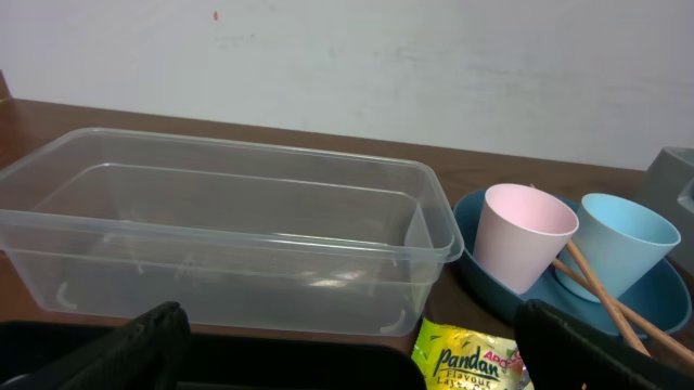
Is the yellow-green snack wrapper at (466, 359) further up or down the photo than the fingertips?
down
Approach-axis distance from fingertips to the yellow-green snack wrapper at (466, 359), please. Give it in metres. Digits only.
0.093
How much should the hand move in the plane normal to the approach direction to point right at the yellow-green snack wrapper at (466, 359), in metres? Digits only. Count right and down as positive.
0.080, 0.131
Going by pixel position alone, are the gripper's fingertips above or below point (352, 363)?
above
